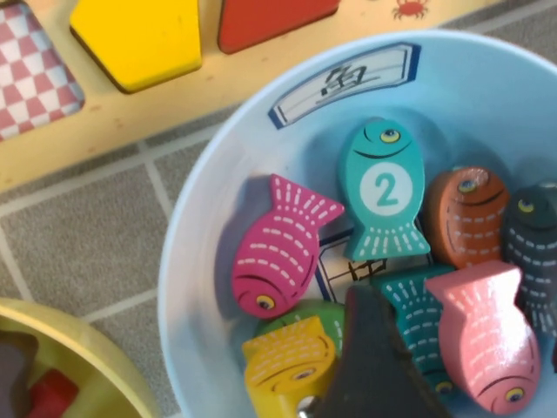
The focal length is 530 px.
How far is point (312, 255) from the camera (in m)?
0.15
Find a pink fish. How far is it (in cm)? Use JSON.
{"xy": [483, 335], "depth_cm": 14.2}
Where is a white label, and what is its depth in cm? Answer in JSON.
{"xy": [344, 83], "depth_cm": 13.3}
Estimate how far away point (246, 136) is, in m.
0.13
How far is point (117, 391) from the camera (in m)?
0.16
